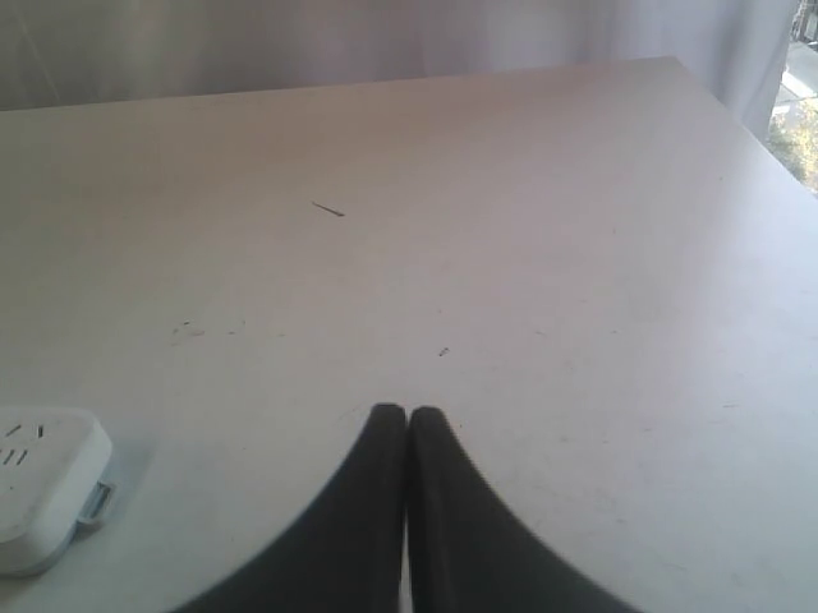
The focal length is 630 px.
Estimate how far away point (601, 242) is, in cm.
39.6
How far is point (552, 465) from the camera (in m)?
0.27
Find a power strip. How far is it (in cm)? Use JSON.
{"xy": [45, 492], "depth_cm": 24.5}
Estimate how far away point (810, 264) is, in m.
0.36
